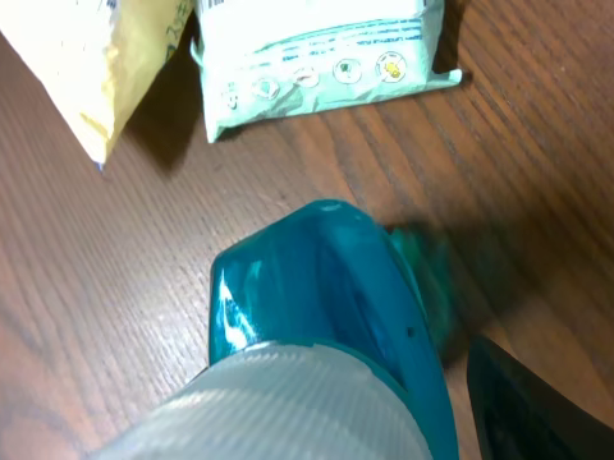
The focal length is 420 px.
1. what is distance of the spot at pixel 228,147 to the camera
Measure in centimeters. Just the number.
21.5
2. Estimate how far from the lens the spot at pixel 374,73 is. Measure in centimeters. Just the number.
17.2
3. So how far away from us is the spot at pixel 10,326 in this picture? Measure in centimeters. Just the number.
25.3
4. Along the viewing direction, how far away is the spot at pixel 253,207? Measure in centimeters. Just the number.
21.0
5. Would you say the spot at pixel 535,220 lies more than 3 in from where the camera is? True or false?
True.
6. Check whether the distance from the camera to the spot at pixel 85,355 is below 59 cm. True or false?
True.
